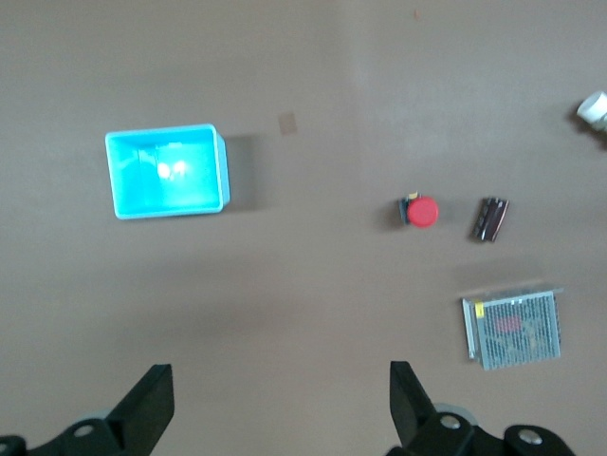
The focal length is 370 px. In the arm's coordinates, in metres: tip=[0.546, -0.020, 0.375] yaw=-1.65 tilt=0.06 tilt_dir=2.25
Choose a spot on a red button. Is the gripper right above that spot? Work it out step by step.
Red button: pixel (422, 211)
Going straight down, the gripper lands at: (311, 239)
Gap right in the image ≈ 0.141 m
Gap up in the image ≈ 0.045 m
Image right, in the arm's axes = (cos(yaw), sin(yaw)) = (cos(-1.65), sin(-1.65)) = (-0.079, -0.997)
Image up, in the arm's axes = (-sin(yaw), cos(yaw)) = (0.997, -0.079)
Move = gap right * image right + gap up * image up = 0.141 * (-0.079, -0.997) + 0.045 * (0.997, -0.079) = (0.034, -0.144) m
Target = tip + move = (0.546, -0.020) + (0.034, -0.144) = (0.580, -0.164) m
Distance to move = sqrt(0.034^2 + (-0.144)^2) = 0.148 m
Lined up (within 0.02 m)? 0.148 >= 0.02, so no
